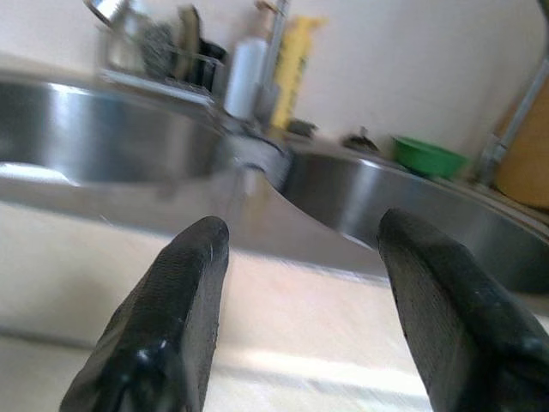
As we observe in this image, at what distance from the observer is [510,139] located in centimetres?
64.8

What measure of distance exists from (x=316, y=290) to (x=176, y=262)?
0.410 ft

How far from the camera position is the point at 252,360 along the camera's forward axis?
13.0cm

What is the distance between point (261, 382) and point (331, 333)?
0.040 metres

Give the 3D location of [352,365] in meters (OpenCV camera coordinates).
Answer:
(0.031, 0.066, 0.139)

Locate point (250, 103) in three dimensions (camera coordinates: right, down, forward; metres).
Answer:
(-0.042, -0.168, 0.592)

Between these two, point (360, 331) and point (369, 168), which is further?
point (369, 168)

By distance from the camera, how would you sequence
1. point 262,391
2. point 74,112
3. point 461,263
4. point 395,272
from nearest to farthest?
1. point 461,263
2. point 395,272
3. point 262,391
4. point 74,112

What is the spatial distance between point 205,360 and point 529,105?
77.1cm

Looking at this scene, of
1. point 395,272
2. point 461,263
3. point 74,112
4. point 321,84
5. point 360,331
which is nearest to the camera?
point 461,263

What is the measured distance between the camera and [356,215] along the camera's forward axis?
2.011 feet

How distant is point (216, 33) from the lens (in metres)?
0.609

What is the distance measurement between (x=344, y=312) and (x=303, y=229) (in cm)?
10.4

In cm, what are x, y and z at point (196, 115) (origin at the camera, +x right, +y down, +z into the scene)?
(-12.7, -14.1, 56.4)

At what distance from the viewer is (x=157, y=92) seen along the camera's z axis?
22.52 inches

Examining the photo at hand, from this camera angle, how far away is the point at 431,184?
0.604 meters

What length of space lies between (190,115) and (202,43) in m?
0.121

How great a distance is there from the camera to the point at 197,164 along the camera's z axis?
53.0 centimetres

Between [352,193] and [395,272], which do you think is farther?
[352,193]

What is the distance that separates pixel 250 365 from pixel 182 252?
0.075 meters

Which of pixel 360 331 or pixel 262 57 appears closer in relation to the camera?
pixel 360 331

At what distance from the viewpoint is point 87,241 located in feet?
0.492

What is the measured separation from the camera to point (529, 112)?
65.1cm
